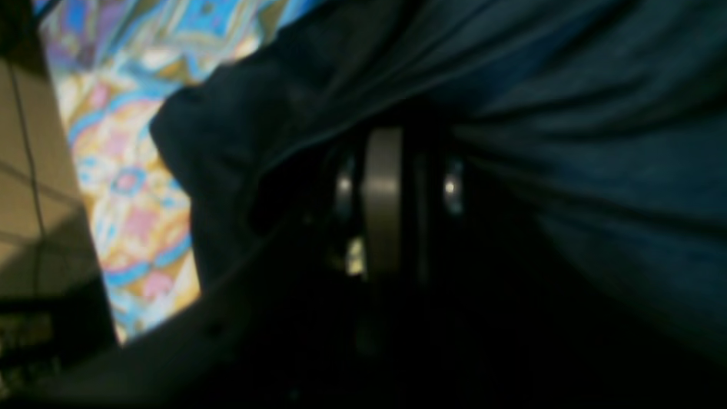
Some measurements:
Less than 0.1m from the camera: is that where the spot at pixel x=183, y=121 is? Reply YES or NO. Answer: NO
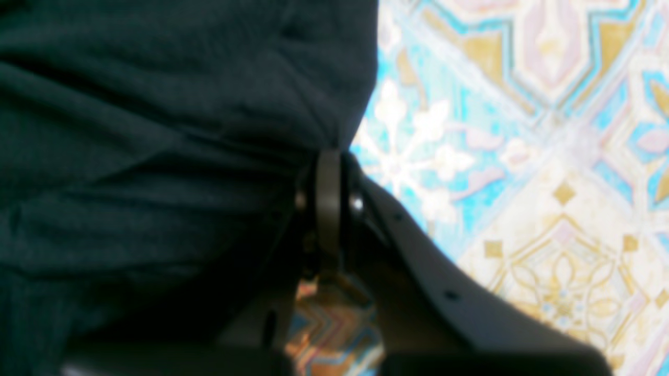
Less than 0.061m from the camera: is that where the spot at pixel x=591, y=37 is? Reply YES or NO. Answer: NO
